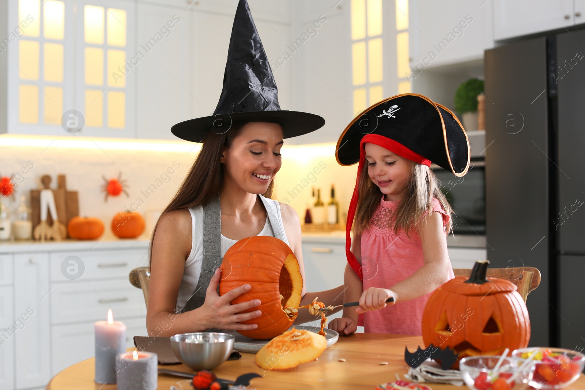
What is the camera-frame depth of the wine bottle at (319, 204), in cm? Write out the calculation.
Opposite edges: (318, 188), (318, 224)
Actual span across the line of sight ~ 27.2 cm
Apparent span = 224 - 188 = 36 px
Focal length ~ 540 px
Distance from the camera = focal length * actual span / apparent span = 540 * 27.2 / 36 = 408.0 cm
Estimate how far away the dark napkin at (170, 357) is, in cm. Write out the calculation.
Opposite edges: (137, 349), (240, 353)
Actual span across the line of sight ~ 21.0 cm
Apparent span = sqrt((240 - 137)**2 + (353 - 349)**2) = 103 px
Distance from the camera = focal length * actual span / apparent span = 540 * 21.0 / 103 = 110.1 cm
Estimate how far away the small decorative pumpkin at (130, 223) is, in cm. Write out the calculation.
Opposite edges: (111, 224), (145, 224)
Actual span across the line of sight ~ 23.1 cm
Apparent span = 145 - 111 = 34 px
Distance from the camera = focal length * actual span / apparent span = 540 * 23.1 / 34 = 366.9 cm
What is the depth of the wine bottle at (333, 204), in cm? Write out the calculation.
Opposite edges: (332, 184), (332, 224)
Actual span across the line of sight ~ 29.9 cm
Apparent span = 224 - 184 = 40 px
Distance from the camera = focal length * actual span / apparent span = 540 * 29.9 / 40 = 403.6 cm
